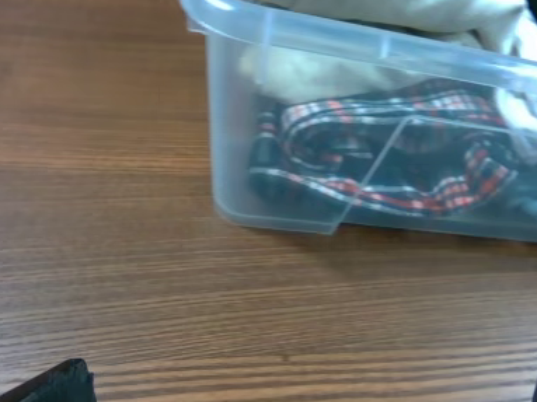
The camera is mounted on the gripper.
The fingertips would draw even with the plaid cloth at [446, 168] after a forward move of 0.153 m.
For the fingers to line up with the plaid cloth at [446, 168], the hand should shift 0.067 m right.
